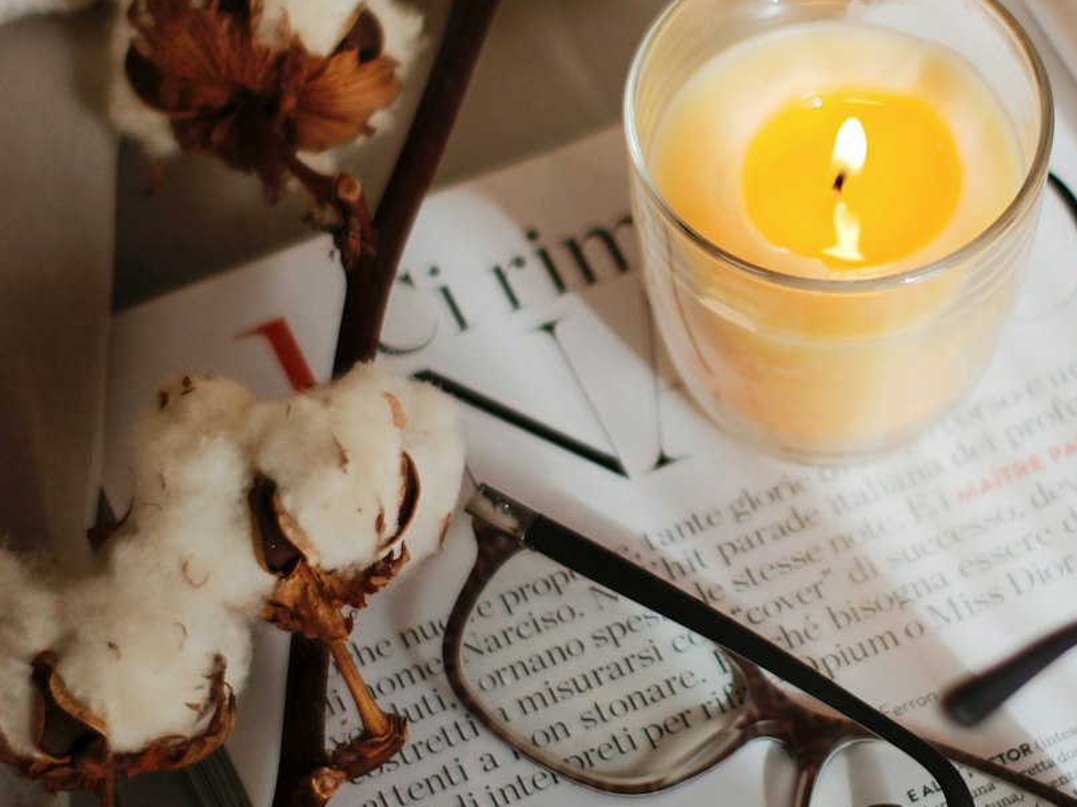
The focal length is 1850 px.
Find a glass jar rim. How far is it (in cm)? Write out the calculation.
Pixel: (854, 274)
Edge pixels: (623, 114), (1050, 146)
Size in the image = √((1050 - 623)² + (146 - 114)²) = 428 px
Physical size ≈ 7.5 cm
Distance = focal length · physical size / size in the image = 1850 · 7.5 / 428 = 32.4 cm
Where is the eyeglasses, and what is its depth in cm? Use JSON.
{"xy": [853, 762], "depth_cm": 35.0}
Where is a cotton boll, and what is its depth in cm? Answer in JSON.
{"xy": [283, 14], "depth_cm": 32.9}
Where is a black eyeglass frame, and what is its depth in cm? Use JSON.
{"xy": [834, 731], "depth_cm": 35.0}
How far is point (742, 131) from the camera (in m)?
0.364
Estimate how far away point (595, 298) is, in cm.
39.9
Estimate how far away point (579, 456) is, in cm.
38.3
